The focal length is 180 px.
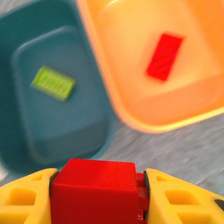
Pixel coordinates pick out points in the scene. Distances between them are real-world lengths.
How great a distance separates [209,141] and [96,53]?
0.19m

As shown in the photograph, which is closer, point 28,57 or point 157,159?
point 157,159

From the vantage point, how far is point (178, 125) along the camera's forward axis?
0.20 meters

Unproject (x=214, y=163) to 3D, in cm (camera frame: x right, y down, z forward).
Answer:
(13.7, 6.8, 25.0)

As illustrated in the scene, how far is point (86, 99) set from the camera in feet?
0.94

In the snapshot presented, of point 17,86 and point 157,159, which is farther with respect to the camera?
point 17,86

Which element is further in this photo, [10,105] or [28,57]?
[28,57]

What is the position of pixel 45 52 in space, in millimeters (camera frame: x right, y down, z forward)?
(-115, -103, 309)

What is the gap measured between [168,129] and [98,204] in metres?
0.15

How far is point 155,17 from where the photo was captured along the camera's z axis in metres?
0.29

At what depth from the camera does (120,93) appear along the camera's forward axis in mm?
271

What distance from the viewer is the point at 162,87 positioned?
0.890ft

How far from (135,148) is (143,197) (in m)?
0.20

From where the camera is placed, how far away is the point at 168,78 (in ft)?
0.89

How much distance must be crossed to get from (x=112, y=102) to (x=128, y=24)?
0.15 m

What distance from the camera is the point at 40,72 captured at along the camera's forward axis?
0.956 feet

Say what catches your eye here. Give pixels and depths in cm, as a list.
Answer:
- teal bin (67,131): 28.2 cm
- single green brick (53,83): 28.8 cm
- red brick (93,179): 7.5 cm
- orange bin (193,93): 26.3 cm

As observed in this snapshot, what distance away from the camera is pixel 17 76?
0.31m
